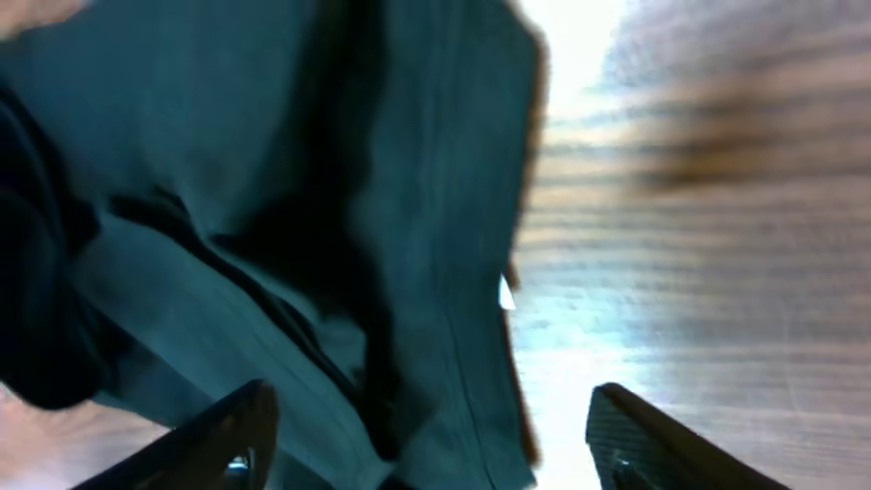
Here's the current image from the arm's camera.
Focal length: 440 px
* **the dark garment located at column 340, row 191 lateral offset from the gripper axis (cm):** left by 3.3
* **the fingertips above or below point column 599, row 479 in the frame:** above
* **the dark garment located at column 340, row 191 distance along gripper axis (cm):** 8.1
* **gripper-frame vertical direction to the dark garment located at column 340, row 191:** up
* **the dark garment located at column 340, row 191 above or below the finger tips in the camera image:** above
